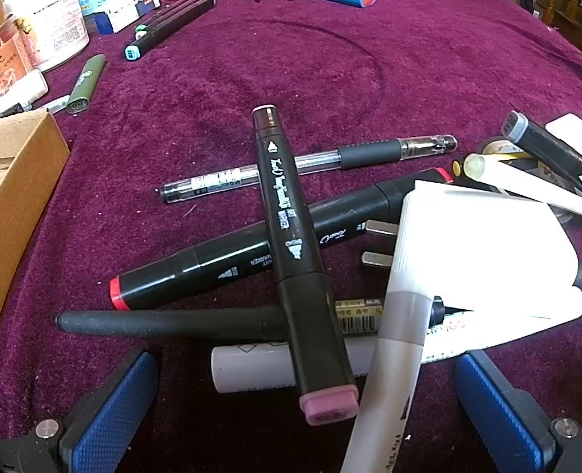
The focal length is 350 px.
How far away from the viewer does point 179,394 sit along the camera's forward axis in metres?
0.10

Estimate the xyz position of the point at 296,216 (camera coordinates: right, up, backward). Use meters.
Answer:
(0.002, 0.006, -0.105)

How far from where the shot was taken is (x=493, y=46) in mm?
275

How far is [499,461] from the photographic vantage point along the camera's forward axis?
67 millimetres

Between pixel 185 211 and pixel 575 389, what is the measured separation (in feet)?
0.59

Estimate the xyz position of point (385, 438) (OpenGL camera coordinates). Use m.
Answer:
(0.022, -0.048, -0.071)

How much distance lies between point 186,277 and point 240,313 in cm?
2.4

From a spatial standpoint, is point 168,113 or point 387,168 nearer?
point 387,168

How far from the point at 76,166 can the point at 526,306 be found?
0.730 feet

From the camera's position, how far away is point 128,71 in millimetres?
245

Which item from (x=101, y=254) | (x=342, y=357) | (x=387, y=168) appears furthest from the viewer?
(x=387, y=168)

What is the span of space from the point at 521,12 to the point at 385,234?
20.82 inches

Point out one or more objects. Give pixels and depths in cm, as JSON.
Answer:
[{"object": "pink-capped black marker", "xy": [295, 258], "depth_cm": 9.5}]

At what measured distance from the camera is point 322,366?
2.96 inches

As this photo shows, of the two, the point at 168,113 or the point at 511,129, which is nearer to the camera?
the point at 511,129

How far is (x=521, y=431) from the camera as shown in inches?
2.41

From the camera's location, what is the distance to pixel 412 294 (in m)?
0.08

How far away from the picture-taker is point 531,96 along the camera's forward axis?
21.7cm
